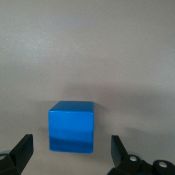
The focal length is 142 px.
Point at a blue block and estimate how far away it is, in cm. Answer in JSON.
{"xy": [72, 126], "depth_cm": 14.8}
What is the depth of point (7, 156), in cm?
10.8
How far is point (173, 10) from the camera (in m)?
0.174
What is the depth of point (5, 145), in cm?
21.5
